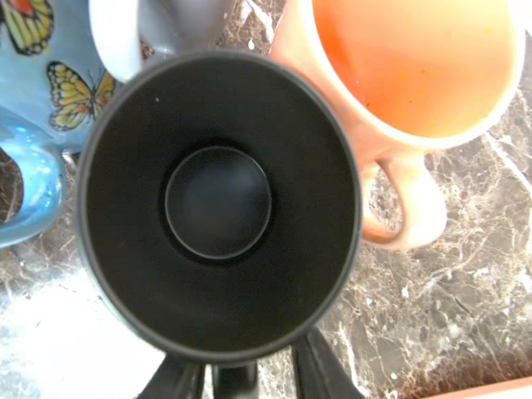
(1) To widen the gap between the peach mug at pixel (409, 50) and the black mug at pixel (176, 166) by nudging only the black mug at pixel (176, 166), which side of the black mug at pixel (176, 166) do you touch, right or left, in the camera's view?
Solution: right
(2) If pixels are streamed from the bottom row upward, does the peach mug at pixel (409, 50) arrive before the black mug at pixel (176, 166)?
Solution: no
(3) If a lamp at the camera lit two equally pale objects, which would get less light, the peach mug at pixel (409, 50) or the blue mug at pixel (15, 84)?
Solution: the peach mug
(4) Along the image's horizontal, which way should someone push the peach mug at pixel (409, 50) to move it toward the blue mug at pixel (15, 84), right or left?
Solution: left
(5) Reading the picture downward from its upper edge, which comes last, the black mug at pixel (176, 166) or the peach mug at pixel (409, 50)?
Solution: the black mug
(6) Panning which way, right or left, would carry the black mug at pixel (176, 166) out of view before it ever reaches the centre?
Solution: right
